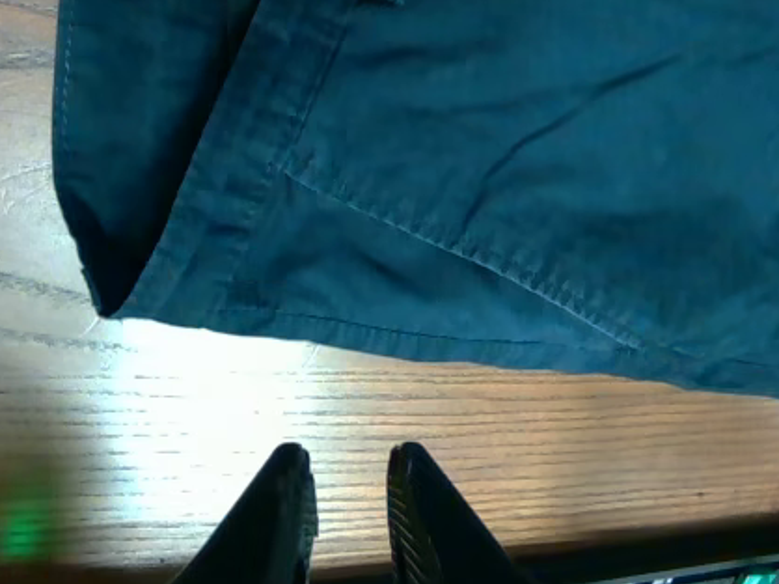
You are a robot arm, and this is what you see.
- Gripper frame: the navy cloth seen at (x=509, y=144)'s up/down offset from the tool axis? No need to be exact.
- The navy cloth is 0.02 metres up.
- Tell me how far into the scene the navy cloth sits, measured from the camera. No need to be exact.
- Maybe 0.19 metres.
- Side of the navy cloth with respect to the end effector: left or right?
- Right, as far as I can tell.
